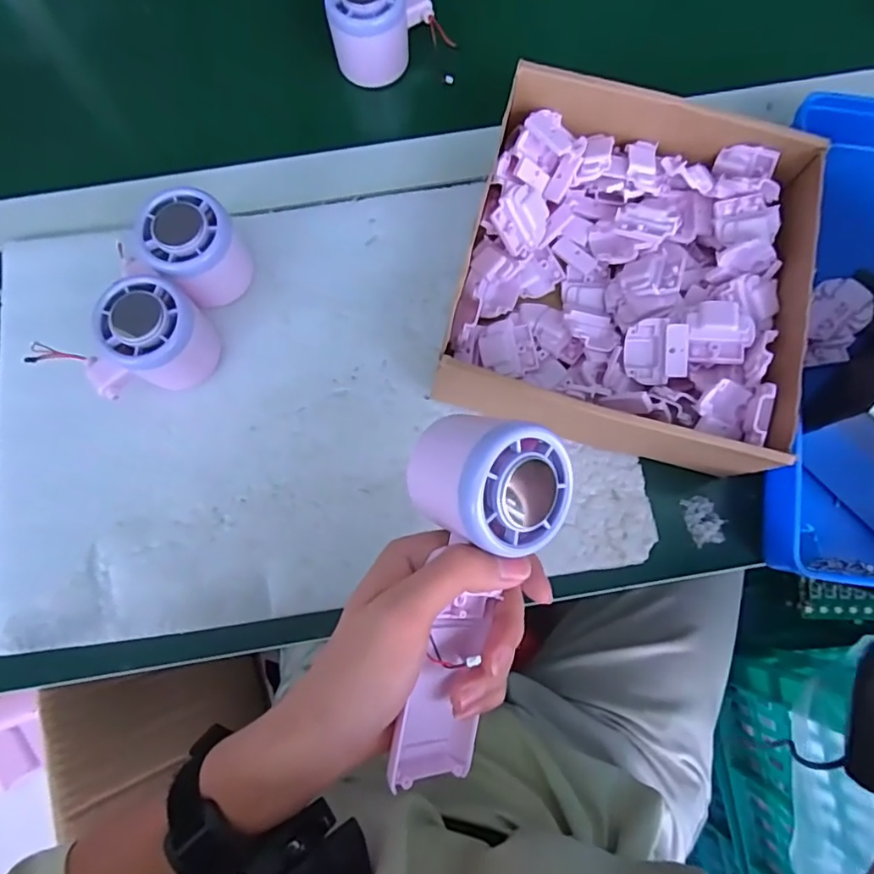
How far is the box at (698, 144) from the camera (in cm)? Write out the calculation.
Opposite edges: (472, 230), (809, 314)
Physical size ≈ 21.4 cm
Apparent size = sqrt((809 - 472)^2 + (314 - 230)^2) = 347 px
Focal length ≈ 560 px
Depth = focal length * physical size / apparent size = 560 * 21.4 / 347 = 34.5 cm
